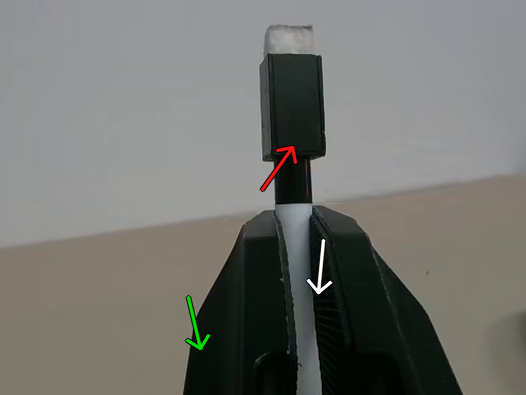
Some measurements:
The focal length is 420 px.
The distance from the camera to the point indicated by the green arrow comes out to 2.4 inches.
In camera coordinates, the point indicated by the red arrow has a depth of 3.7 inches.
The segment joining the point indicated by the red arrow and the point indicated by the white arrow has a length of 1.3 inches.
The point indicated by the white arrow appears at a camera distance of 3.2 inches.
